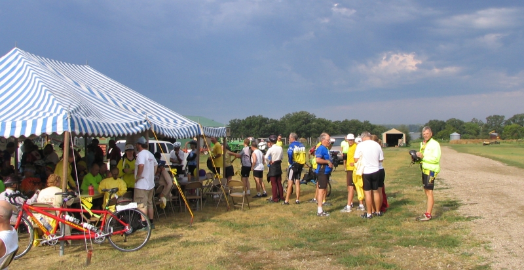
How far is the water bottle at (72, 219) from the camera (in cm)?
555.1
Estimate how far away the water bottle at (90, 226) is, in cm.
561.9
